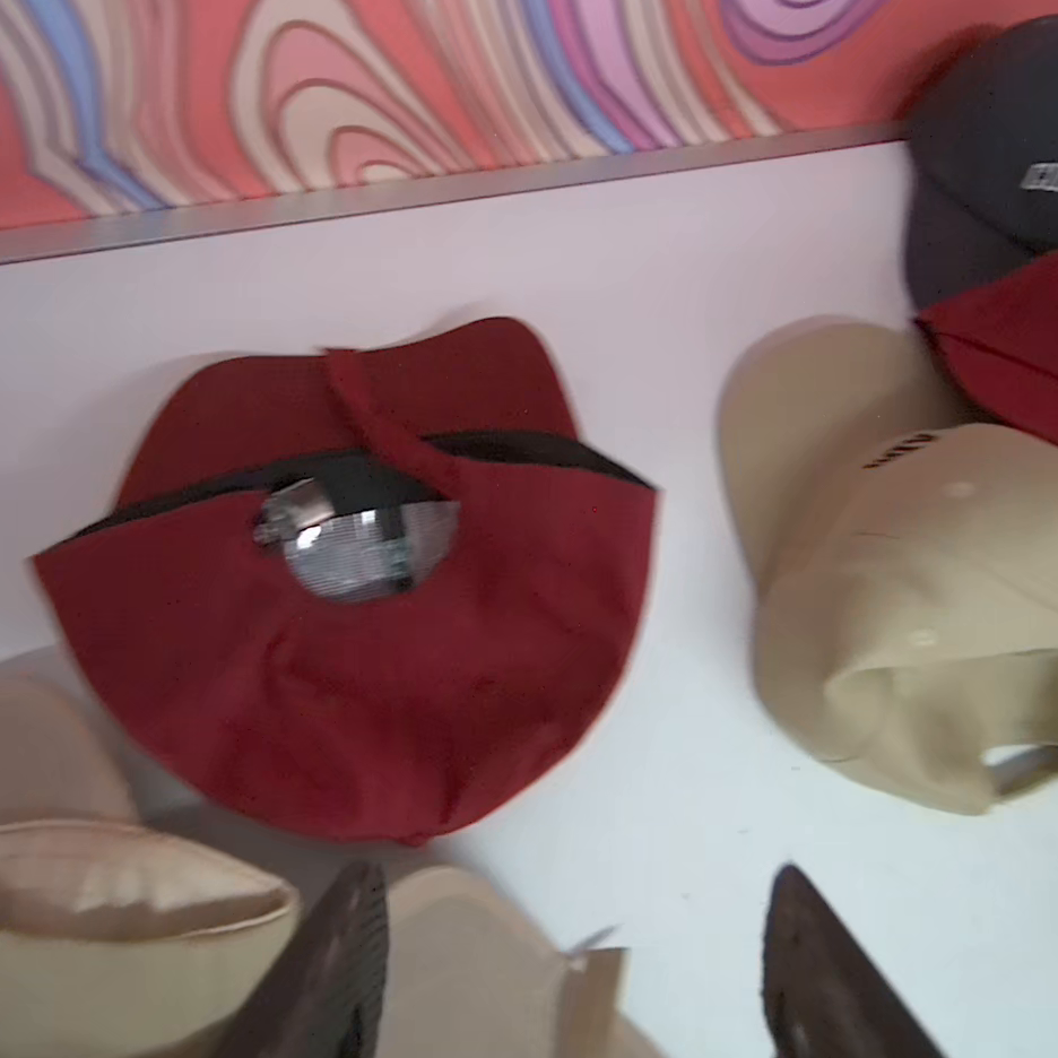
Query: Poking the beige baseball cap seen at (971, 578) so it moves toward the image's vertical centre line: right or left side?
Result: Right
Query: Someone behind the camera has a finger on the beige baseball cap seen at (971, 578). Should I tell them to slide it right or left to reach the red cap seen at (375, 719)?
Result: Left
